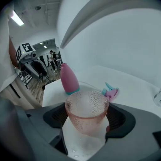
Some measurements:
the spot at (76,83) depth from viewpoint (cm): 23.7
the spot at (61,75) / the spot at (88,97) distance (cm): 16.0
farther object (the spot at (89,38) | the spot at (88,97)): spot at (89,38)
shallower of the spot at (99,53) and the spot at (56,102): spot at (56,102)
the spot at (104,103) observed depth (cm): 8.1
lens-to-spot at (61,75) distance (cm): 20.7
the spot at (104,103) to the spot at (76,83) straight line (cm): 17.2
the spot at (56,102) → the spot at (89,38) length (cm): 81.2
